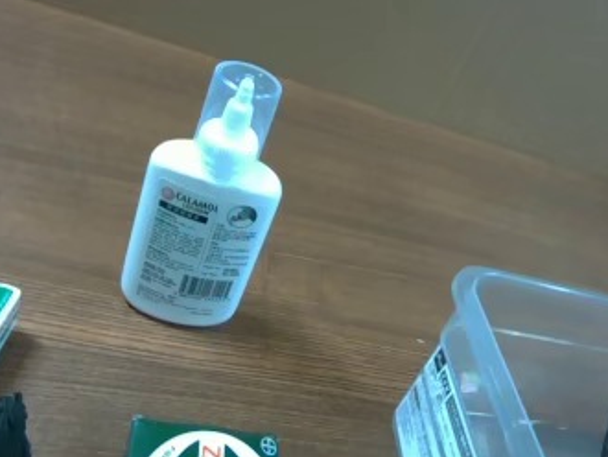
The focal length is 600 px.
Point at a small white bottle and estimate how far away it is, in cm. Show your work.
Location: (210, 198)
Opposite edges: (145, 174), (275, 211)
Span in pixels = √((275 - 145)² + (211 - 174)²) = 135 px
True span ≈ 6.1 cm
Distance from the camera = focal length · true span / span in pixels = 600 · 6.1 / 135 = 27.1 cm
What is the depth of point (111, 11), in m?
0.550
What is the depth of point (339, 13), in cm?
57.1
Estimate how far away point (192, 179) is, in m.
0.261
